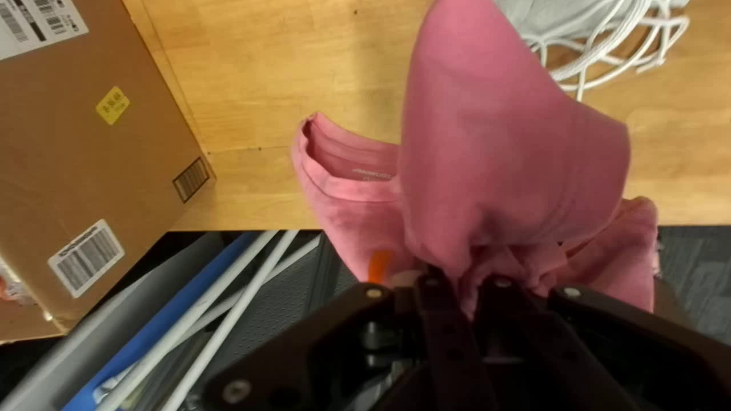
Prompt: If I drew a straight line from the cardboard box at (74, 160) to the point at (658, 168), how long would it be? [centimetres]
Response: roughly 67.6 cm

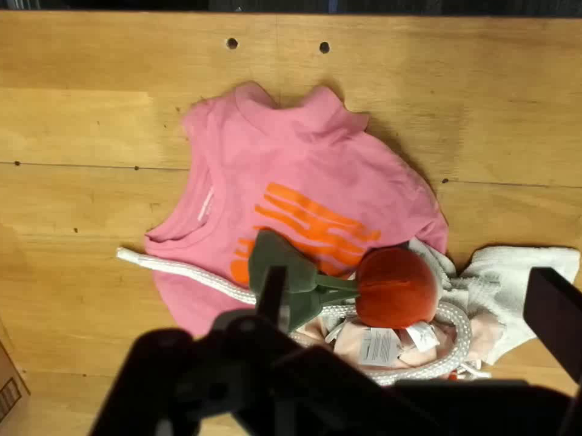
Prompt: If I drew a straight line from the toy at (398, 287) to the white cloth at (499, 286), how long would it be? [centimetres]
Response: roughly 12.6 cm

